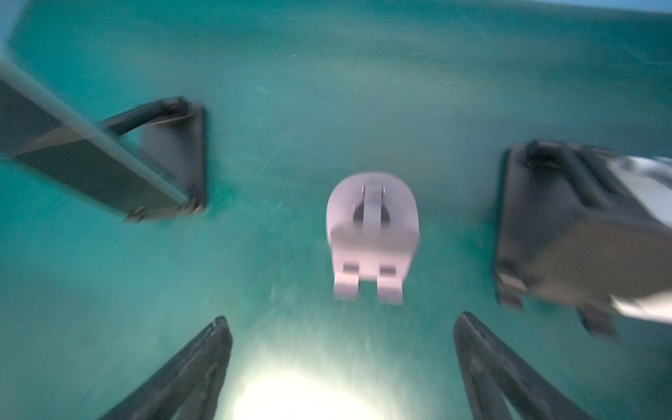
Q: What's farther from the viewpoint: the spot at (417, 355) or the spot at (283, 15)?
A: spot at (283, 15)
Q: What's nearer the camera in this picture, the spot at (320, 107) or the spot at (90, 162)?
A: spot at (90, 162)
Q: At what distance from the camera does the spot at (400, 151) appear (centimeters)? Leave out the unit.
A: 22.5
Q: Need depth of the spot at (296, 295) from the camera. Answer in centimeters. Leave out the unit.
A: 21.1
